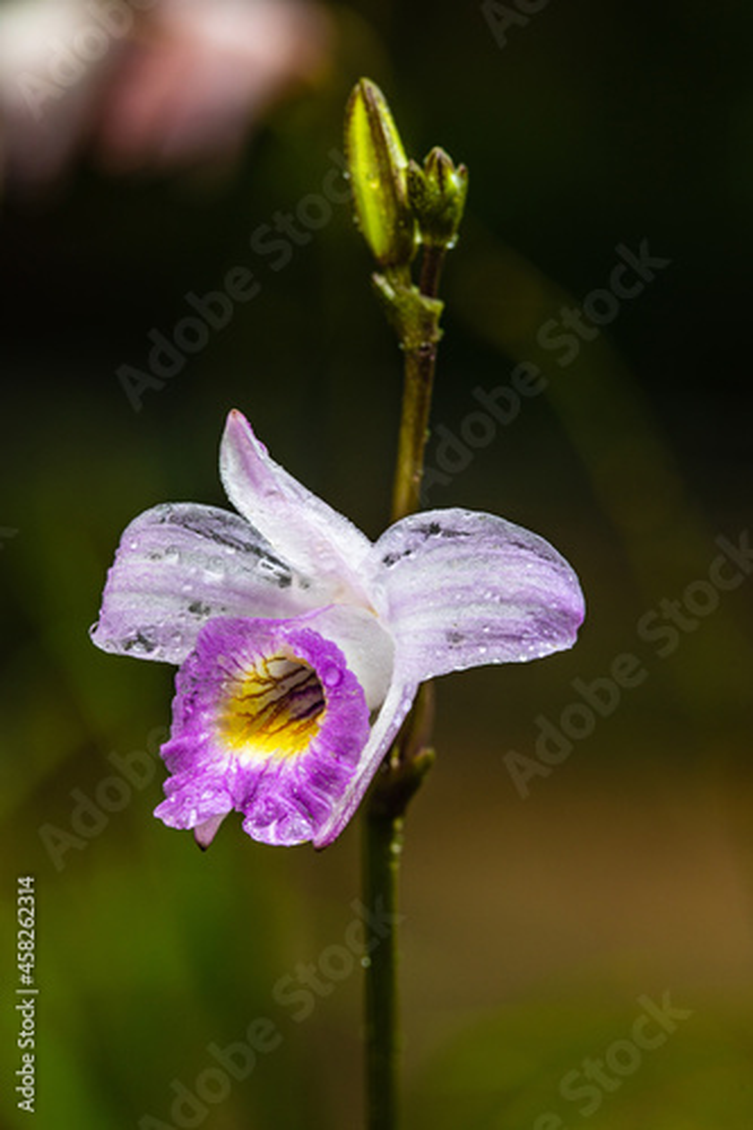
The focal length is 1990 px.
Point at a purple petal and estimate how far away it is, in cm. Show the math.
Pixel: (193, 581)
Endpoints: (102, 600), (310, 579)
Size in the image = √((310 − 102)² + (600 − 579)²) = 209 px
Real size ≈ 2.8 cm
Depth = focal length × real size ÷ size in the image = 1990 × 2.8 ÷ 209 = 26.7 cm
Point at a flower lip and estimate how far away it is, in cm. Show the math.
Pixel: (263, 731)
Endpoints: (245, 828), (290, 622)
Size in the image = √((290 − 245)² + (828 − 622)²) = 211 px
Real size ≈ 2.8 cm
Depth = focal length × real size ÷ size in the image = 1990 × 2.8 ÷ 211 = 26.4 cm
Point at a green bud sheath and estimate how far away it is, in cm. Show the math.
Pixel: (378, 177)
Endpoints: (360, 80), (394, 267)
Size in the image = √((394 − 360)² + (267 − 80)²) = 190 px
Real size ≈ 2.5 cm
Depth = focal length × real size ÷ size in the image = 1990 × 2.5 ÷ 190 = 26.2 cm
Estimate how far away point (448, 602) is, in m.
0.26
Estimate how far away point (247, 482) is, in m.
0.27
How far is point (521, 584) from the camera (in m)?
0.25
